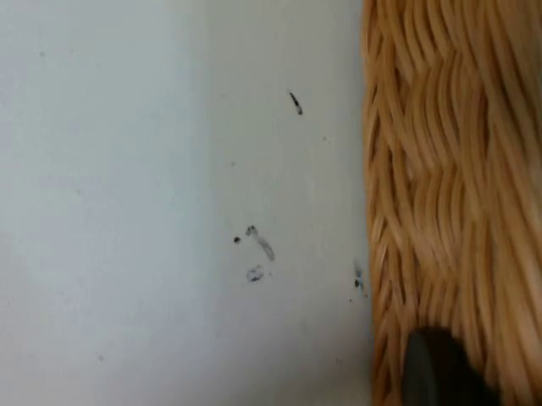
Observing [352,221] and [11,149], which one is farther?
[352,221]

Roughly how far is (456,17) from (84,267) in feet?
0.319

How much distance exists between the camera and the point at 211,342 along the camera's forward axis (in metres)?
0.128

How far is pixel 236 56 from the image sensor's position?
14.0 centimetres

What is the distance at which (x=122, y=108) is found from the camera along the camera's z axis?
0.124 metres

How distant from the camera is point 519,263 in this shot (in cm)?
9.4

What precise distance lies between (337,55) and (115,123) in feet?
0.234

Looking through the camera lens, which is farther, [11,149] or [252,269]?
[252,269]

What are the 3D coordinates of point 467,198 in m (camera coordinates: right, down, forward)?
(0.040, -0.003, 0.110)

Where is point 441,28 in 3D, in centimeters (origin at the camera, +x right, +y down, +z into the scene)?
(3.8, -4.2, 11.9)

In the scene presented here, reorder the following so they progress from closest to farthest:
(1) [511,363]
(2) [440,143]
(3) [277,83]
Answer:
(1) [511,363]
(2) [440,143]
(3) [277,83]

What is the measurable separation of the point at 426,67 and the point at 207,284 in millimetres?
75

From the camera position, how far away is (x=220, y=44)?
0.138 m

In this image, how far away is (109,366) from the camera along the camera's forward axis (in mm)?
115

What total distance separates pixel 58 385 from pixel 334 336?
72 millimetres

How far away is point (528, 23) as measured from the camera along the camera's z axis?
0.322 feet

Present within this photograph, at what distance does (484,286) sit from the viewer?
10.1 cm

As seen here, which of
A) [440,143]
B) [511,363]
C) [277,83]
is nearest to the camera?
[511,363]

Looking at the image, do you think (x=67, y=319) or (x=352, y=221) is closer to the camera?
(x=67, y=319)

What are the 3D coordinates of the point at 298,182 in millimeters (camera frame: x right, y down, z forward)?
(7, -9, 146)

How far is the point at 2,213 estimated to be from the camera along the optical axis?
106 millimetres

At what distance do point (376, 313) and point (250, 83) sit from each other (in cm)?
7.2

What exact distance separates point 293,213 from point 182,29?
0.056m
